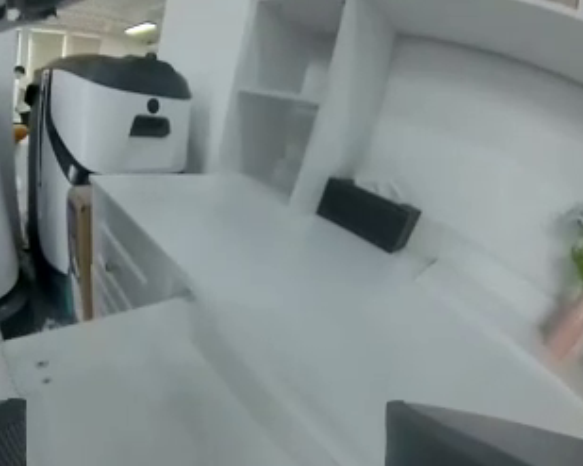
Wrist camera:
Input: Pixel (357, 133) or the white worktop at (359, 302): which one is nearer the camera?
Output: the white worktop at (359, 302)
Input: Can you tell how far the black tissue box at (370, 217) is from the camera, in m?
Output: 0.621 m
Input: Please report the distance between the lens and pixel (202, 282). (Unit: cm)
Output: 31.7 cm
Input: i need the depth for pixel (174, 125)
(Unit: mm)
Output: 929 mm
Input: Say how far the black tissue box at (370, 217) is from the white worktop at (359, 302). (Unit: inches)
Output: 10.9 in
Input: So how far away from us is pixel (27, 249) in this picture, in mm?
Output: 1015 mm
